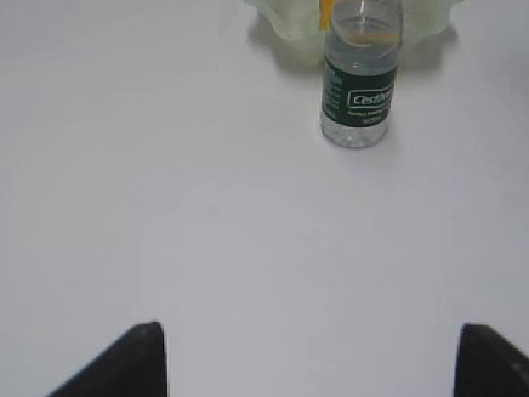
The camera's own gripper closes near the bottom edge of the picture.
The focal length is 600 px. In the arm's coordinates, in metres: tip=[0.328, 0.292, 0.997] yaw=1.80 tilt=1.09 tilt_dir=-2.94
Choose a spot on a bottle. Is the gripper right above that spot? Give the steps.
Bottle: at (367, 18)
Where the gripper would land: below the picture
Offset right in the picture ≈ 0.052 m
Offset up in the picture ≈ 0.333 m
Picture right, in the arm's axes = (cos(yaw), sin(yaw)) = (cos(1.80), sin(1.80)) = (-0.227, 0.974)
Picture up, in the arm's axes = (-sin(yaw), cos(yaw)) = (-0.974, -0.227)
Move = offset right × picture right + offset up × picture up = 0.052 × (-0.227, 0.974) + 0.333 × (-0.974, -0.227) = (-0.336, -0.025) m
New position = tip + move = (0.328, 0.292) + (-0.336, -0.025) = (-0.008, 0.267) m
Distance to move = √((-0.336)² + (-0.025)²) = 0.337 m
Lined up (within 0.02 m)? 0.337 ≥ 0.02, so no
